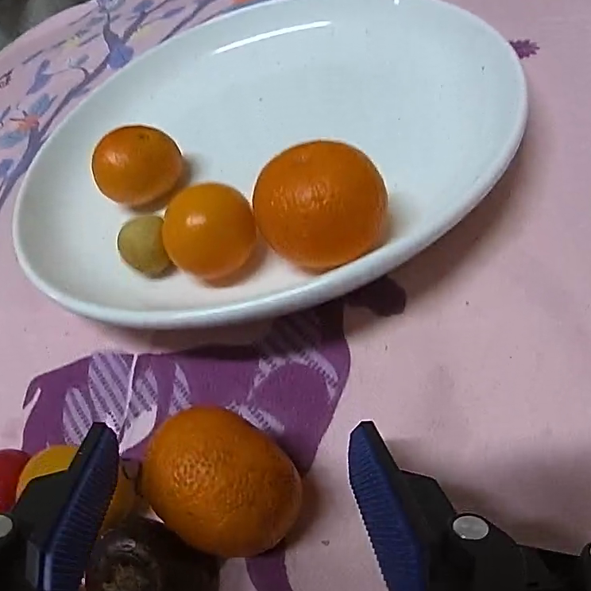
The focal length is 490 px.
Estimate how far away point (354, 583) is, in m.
0.116
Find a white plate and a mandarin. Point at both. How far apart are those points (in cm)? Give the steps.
White plate: at (406, 77), depth ≈ 22.5 cm
Mandarin: at (318, 195), depth ≈ 14.8 cm
Difference in the image plane ≈ 10.7 cm
Depth difference = 22.5 - 14.8 = 7.7 cm
Distance = √(difference in the image plane² + depth difference²) = √(10.7² + 7.7²) = 13.2 cm
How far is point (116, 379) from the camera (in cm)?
19.0
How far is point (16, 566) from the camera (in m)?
0.069
